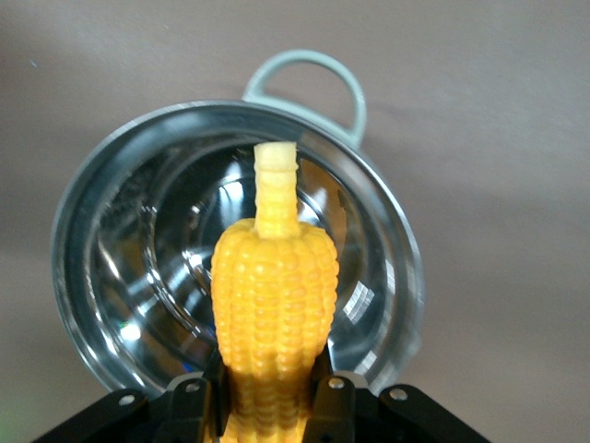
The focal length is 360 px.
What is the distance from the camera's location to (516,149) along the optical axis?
1.031ft

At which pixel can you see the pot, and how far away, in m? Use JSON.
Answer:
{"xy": [171, 268], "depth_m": 0.318}

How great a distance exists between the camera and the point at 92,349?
0.25 metres

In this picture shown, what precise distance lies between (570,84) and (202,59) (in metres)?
0.32

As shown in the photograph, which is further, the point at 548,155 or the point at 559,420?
the point at 559,420

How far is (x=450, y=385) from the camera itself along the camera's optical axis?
37.8cm

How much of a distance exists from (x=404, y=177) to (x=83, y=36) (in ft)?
1.06

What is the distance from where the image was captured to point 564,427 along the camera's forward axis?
37.7 centimetres

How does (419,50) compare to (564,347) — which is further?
(564,347)

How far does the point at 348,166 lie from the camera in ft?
0.66

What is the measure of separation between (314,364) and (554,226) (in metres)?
0.31

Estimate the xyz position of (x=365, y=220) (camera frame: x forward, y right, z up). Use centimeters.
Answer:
(22.5, 4.3, 0.2)

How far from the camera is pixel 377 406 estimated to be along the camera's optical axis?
11.0cm

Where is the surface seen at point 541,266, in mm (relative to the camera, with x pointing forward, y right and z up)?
(338, 233, -41)

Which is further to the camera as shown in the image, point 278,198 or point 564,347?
point 564,347

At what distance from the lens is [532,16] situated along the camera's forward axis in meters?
0.29

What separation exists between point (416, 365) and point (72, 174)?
40.7 cm

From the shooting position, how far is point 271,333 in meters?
0.13
